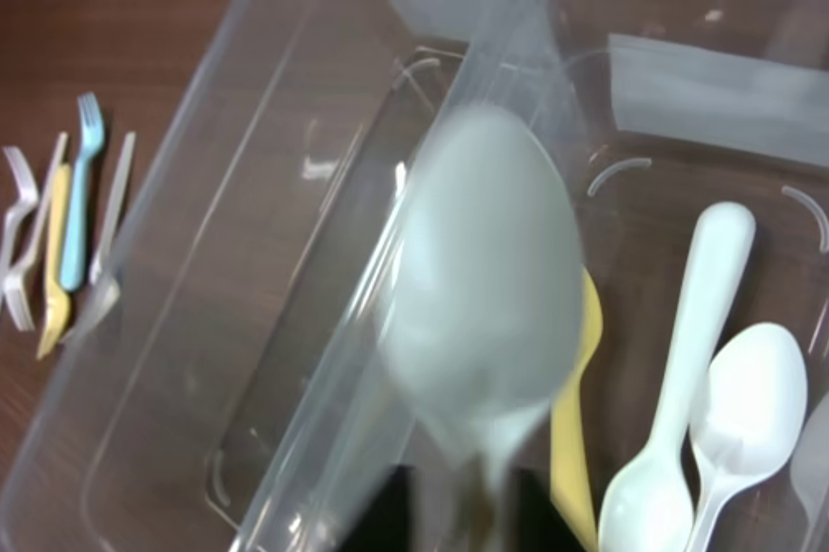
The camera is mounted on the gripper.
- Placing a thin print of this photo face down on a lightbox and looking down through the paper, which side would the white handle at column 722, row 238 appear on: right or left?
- left
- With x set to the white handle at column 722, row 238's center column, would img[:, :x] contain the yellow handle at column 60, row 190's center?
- yes
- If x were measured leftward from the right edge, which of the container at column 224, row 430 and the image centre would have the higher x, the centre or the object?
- the object
